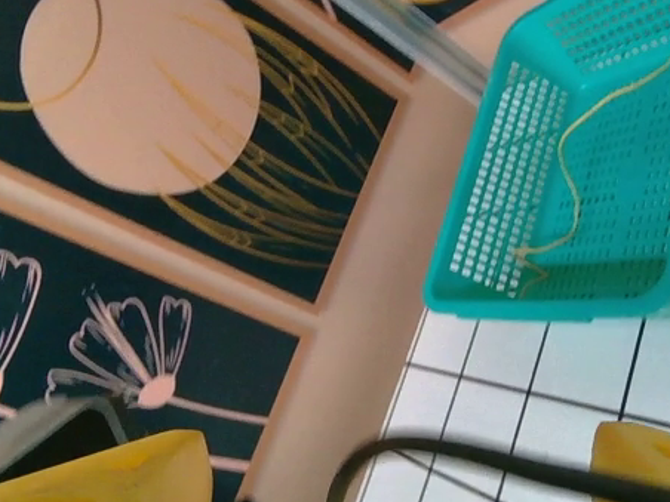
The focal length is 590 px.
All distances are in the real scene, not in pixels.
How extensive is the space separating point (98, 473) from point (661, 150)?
0.557 meters

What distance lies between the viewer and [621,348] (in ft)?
1.532

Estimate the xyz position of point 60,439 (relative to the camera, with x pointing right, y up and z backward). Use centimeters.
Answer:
(-6.6, -4.5, -14.7)

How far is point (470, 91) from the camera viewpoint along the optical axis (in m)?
0.856

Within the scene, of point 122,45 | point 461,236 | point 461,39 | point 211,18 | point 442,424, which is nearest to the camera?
point 461,236

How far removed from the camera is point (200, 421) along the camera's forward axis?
0.678m

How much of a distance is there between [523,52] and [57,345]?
0.583 meters

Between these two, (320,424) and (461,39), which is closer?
(320,424)

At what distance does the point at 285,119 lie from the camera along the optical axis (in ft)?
2.412

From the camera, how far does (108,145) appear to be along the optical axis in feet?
2.112

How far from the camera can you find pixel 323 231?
75.4 cm

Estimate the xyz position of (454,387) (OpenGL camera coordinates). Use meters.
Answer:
(0.129, -0.146, -0.622)

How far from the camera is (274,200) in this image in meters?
0.727

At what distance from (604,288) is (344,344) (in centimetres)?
35.2

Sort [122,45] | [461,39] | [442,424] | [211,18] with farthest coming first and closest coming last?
[461,39]
[211,18]
[122,45]
[442,424]

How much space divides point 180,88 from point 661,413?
1.907ft

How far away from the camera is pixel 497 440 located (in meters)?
0.540

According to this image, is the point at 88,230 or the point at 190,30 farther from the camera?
the point at 190,30

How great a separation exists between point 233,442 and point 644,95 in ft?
1.918

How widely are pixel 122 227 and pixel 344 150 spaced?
0.291m

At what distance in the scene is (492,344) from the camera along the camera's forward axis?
1.967 feet

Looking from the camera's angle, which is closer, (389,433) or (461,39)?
(389,433)

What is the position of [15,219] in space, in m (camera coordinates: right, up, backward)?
(-0.315, 0.031, -0.603)
